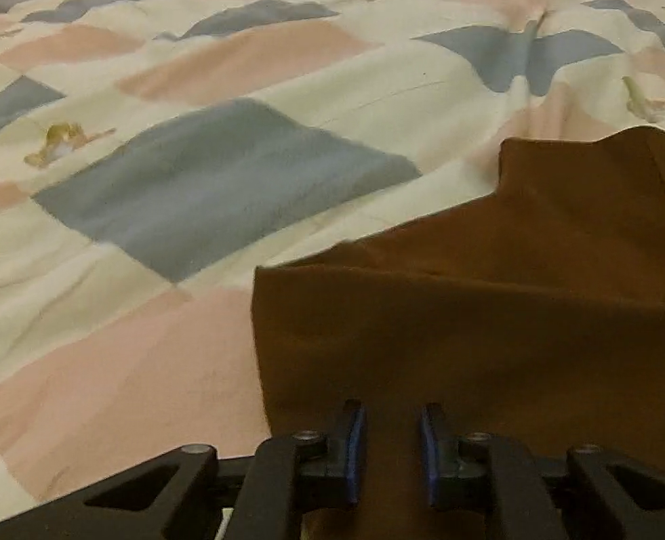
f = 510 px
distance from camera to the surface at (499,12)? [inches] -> approx. 16.1 in
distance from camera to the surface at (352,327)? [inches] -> approx. 6.5 in
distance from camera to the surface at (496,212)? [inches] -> approx. 8.8 in
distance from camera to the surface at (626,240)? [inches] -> approx. 8.7 in
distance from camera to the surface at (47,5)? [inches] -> approx. 22.1 in
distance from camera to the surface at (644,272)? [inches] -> approx. 8.1 in
